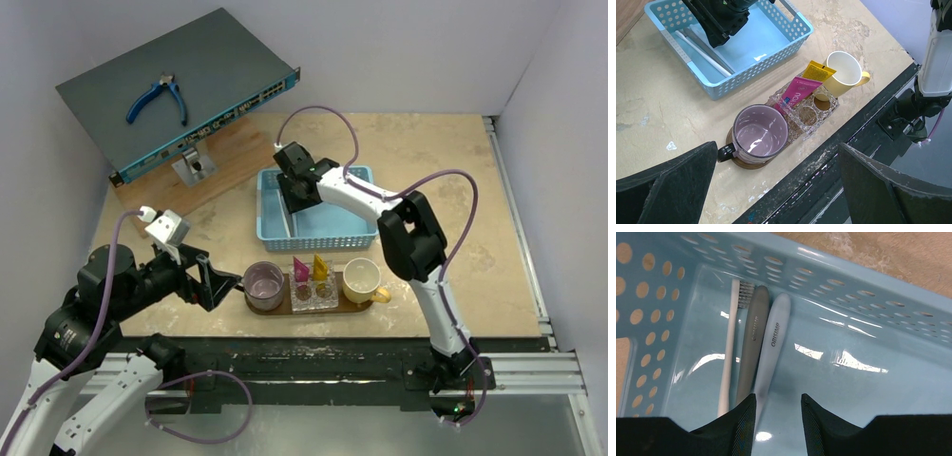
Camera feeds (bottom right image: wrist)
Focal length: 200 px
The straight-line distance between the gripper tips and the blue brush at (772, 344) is 4.0 cm.
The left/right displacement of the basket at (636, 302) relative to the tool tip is 7.2 cm to the left.
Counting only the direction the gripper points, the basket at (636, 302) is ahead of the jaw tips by 0.7 cm.
